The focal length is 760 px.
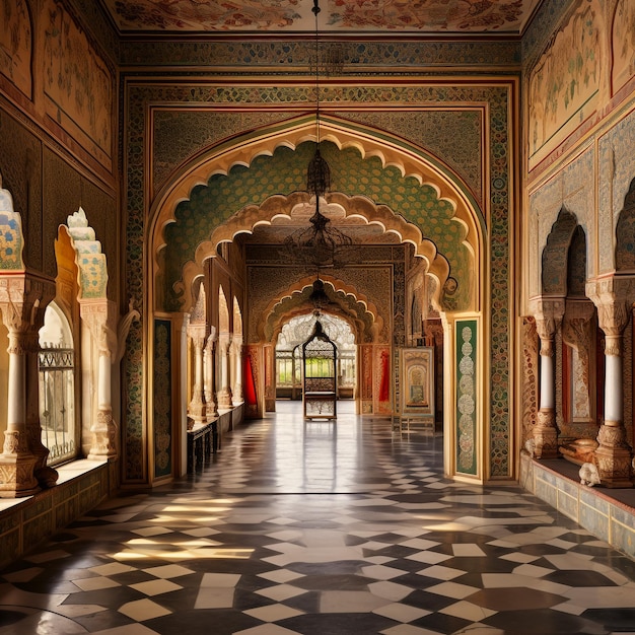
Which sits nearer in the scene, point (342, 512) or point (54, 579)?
point (54, 579)

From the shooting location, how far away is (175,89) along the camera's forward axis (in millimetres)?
8516

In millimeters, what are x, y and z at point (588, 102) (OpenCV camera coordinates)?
(2316, -1831, 6492)

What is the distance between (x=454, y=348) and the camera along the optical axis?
29.1 ft

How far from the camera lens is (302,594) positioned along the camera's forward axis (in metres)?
4.66

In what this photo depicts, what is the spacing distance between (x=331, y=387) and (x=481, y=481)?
11.5 meters

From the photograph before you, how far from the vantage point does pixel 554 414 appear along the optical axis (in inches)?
321

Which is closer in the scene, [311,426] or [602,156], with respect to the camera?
[602,156]

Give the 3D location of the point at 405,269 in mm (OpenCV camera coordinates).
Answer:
(2154, -1183, 18672)

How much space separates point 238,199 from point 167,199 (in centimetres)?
90

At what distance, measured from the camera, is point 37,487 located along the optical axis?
232 inches

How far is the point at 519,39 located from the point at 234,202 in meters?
3.73

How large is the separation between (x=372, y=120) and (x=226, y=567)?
17.4 feet

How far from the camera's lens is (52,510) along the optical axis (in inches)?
245

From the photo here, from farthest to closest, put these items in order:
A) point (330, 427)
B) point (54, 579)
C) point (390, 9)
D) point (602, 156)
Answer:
point (330, 427)
point (390, 9)
point (602, 156)
point (54, 579)

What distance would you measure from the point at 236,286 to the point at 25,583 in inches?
505

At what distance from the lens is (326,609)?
440 cm

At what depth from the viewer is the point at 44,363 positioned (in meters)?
7.63

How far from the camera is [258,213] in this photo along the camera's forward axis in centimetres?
969

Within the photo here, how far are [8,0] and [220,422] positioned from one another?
31.0ft

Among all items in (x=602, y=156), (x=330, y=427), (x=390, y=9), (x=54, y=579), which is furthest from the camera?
(x=330, y=427)

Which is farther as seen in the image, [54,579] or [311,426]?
[311,426]

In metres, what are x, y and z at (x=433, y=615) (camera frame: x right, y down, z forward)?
(0.65, 1.67, 4.28)
